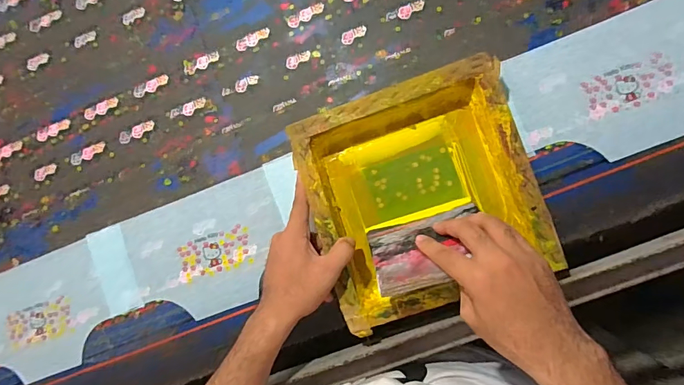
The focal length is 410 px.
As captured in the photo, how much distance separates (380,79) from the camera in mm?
512

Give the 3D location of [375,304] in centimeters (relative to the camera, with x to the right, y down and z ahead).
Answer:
(3.7, 12.4, 45.0)

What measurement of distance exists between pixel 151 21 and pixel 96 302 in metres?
0.38

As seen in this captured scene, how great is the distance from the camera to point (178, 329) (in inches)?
20.76

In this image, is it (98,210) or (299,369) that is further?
(98,210)

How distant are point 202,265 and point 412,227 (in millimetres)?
270

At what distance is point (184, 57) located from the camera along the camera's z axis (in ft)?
1.81

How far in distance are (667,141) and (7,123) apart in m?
0.85

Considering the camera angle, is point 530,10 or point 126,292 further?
point 126,292

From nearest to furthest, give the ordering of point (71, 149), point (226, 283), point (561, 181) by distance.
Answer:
1. point (561, 181)
2. point (226, 283)
3. point (71, 149)

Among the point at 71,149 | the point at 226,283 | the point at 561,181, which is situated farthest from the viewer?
the point at 71,149

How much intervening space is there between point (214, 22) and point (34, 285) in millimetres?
427

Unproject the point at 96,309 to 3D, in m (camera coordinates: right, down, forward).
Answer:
(-0.325, 0.155, 0.548)

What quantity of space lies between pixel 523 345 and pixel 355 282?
19.8 centimetres

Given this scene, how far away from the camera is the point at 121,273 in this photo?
539 millimetres

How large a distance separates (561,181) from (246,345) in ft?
1.29

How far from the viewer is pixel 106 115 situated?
568mm

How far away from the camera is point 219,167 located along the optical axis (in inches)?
20.77

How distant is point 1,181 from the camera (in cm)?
59.1

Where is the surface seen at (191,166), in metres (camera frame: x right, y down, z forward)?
(-0.196, -0.033, 0.540)

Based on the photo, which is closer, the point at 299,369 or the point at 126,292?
the point at 299,369

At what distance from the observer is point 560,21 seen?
0.48 metres

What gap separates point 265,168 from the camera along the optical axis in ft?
1.70
